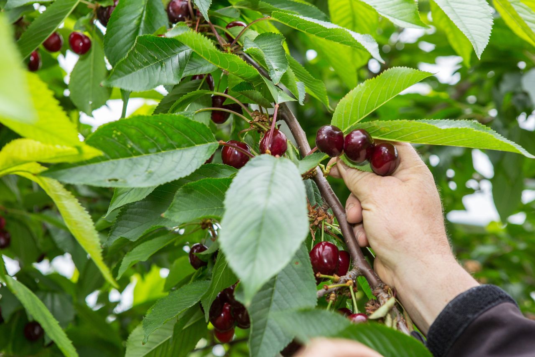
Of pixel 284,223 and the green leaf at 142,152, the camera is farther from the green leaf at 142,152.
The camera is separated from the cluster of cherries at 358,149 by 51.7 cm.
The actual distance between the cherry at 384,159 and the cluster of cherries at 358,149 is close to 2.6 cm.
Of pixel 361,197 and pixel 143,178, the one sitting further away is pixel 361,197.
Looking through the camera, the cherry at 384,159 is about 53.1 cm away.
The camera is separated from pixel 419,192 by 52.8 cm.
